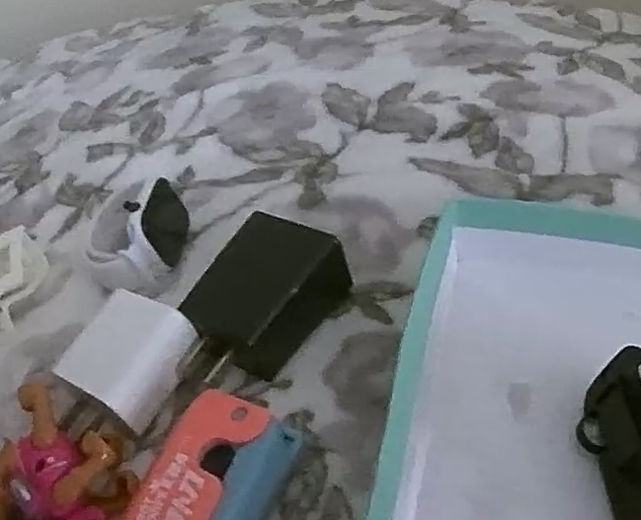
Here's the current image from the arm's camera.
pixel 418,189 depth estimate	27.0 centimetres.
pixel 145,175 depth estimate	32.8 centimetres.
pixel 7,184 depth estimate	37.5 centimetres.
